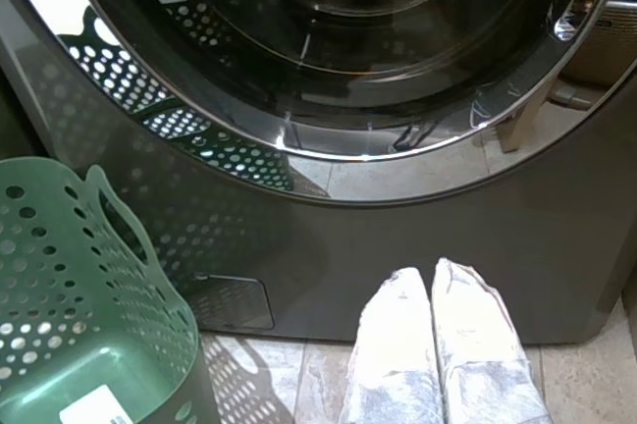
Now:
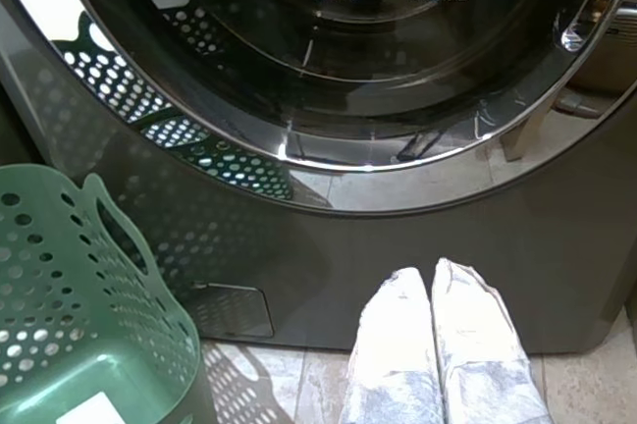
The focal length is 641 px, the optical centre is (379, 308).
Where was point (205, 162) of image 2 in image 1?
[206, 154]
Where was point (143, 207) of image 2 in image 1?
[145, 200]
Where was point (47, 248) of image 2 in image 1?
[51, 241]
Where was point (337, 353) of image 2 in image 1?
[336, 345]
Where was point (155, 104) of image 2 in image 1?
[158, 97]
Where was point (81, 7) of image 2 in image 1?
[87, 2]
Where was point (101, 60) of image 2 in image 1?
[106, 54]
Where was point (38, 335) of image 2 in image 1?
[42, 328]
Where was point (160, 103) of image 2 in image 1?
[163, 96]
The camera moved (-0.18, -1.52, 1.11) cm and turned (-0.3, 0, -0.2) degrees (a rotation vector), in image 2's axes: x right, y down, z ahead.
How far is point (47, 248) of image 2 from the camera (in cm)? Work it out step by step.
Match in image 1: (51, 241)
Lens distortion: small
With the camera's turn undone = (51, 241) rotated by (0.3, 0, 0.2) degrees = (51, 236)
Disparity in y = 236 - 248 = -12 px
Pixels from centre = 236 - 308 = -72 px
Depth = (focal length · move down - pixels from centre · move ahead) / disparity = (641 · (-1.52) - (-72) · 1.11) / (-12) = (-974.32 - (-79.92)) / (-12) = -894.4 / (-12) = 74.5 cm
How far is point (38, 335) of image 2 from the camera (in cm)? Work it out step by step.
Match in image 1: (42, 328)
Lens distortion: small
With the camera's turn undone = (42, 328) rotated by (0.3, 0, 0.2) degrees = (42, 323)
Disparity in y = 323 - 335 = -12 px
Pixels from centre = 323 - 308 = 15 px
Depth = (focal length · move down - pixels from centre · move ahead) / disparity = (641 · (-1.52) - 15 · 1.11) / (-12) = (-974.32 - 16.65) / (-12) = -990.97 / (-12) = 82.6 cm
